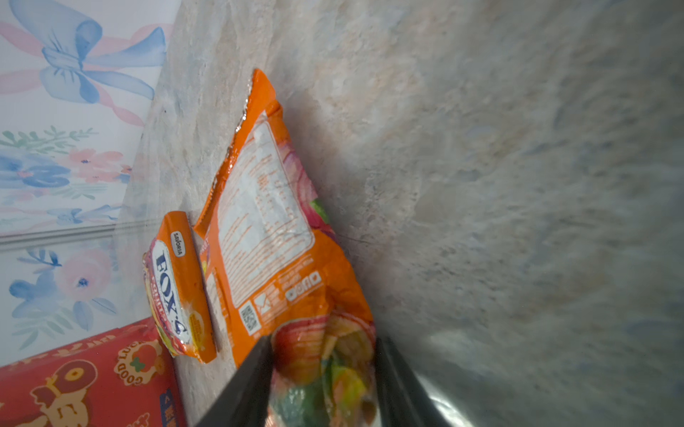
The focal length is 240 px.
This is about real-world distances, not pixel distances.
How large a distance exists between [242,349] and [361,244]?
67mm

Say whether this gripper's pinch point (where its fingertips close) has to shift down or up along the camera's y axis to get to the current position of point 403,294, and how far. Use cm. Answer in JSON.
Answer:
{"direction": "up", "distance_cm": 2.1}

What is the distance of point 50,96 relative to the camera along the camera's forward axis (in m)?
0.310

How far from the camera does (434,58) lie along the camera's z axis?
0.077 m

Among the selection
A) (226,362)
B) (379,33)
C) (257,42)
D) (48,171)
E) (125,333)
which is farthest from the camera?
(48,171)

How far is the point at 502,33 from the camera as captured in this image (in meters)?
0.065

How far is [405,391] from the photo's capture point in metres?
0.064

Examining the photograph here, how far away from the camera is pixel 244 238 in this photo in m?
0.106

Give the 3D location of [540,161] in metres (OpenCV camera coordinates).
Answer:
(0.057, -0.013, 0.062)

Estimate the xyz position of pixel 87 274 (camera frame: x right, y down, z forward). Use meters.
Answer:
(-0.736, 0.179, 0.746)

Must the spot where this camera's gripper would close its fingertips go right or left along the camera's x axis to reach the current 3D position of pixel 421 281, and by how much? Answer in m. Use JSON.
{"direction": "right", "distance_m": 0.037}

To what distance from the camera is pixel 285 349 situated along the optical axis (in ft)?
0.282

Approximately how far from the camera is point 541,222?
2.49 inches

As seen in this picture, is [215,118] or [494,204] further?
[215,118]

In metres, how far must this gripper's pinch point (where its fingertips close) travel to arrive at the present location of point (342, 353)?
0.019

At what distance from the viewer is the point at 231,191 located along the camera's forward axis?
118 millimetres

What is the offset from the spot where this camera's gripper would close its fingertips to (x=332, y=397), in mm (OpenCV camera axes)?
(4, 3, -20)

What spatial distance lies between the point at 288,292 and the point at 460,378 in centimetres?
6.5

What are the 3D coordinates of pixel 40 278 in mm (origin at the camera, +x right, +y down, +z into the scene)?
(-807, 173, 680)

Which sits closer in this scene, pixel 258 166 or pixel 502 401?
pixel 502 401

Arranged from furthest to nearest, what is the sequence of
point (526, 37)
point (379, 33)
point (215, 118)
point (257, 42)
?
point (215, 118), point (257, 42), point (379, 33), point (526, 37)

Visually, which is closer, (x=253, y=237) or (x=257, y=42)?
(x=253, y=237)

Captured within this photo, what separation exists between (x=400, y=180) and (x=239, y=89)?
12.8cm

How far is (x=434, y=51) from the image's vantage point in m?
0.077

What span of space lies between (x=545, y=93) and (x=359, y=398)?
0.096 metres

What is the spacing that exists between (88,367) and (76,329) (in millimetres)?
620

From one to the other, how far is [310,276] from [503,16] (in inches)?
3.59
